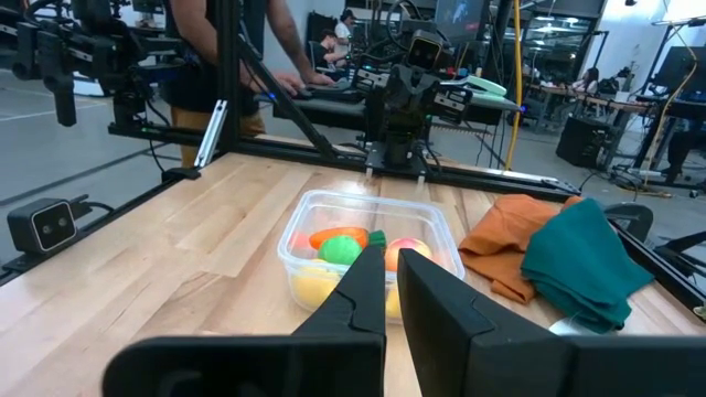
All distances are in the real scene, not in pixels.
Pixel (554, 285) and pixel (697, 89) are 4.5 metres apart.
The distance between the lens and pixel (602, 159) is 4.1 metres.
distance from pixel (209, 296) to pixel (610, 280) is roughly 0.4 metres
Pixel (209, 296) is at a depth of 0.4 metres.
